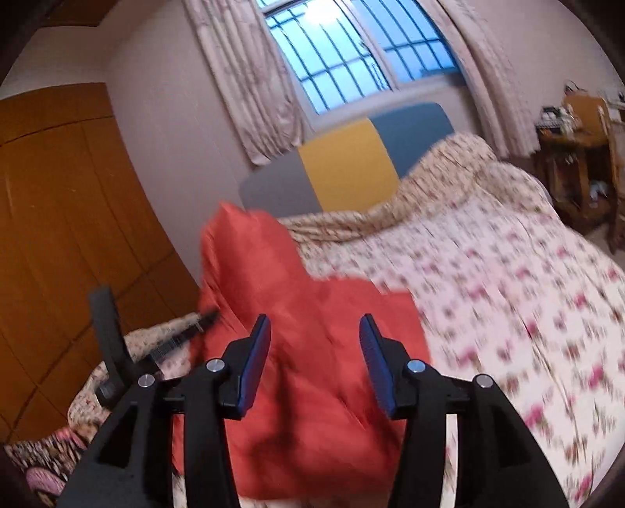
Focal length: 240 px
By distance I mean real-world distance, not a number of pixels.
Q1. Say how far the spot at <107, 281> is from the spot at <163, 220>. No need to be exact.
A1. approximately 28 inches

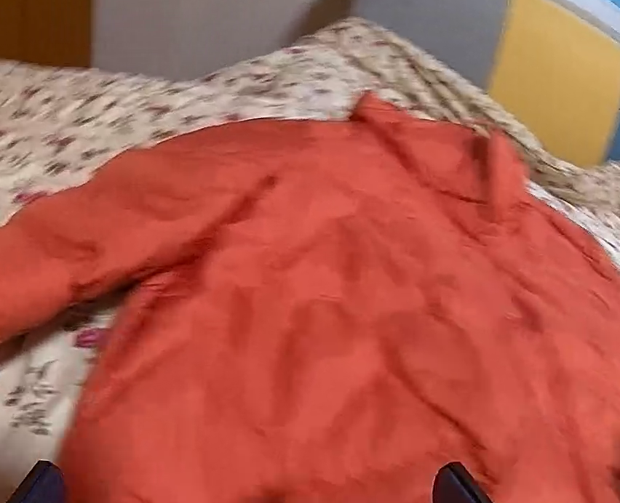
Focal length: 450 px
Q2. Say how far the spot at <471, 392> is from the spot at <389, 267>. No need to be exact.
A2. approximately 4 inches

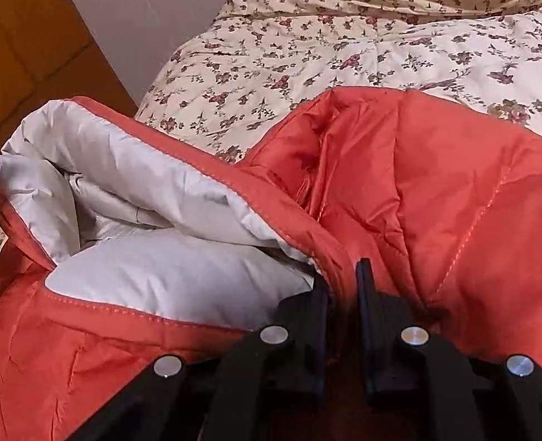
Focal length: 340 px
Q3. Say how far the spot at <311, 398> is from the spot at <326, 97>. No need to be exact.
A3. approximately 5 inches

